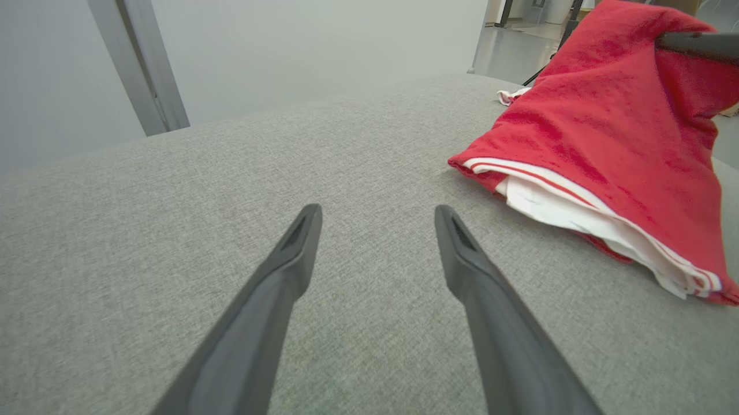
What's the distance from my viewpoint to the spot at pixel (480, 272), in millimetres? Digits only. 78
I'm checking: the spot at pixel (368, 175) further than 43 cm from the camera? no
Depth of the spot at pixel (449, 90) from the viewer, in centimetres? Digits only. 42.2
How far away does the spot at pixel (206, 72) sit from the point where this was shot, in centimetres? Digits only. 50.9
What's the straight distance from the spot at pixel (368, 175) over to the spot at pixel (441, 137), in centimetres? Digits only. 10.4
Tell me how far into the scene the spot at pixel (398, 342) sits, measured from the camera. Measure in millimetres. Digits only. 122
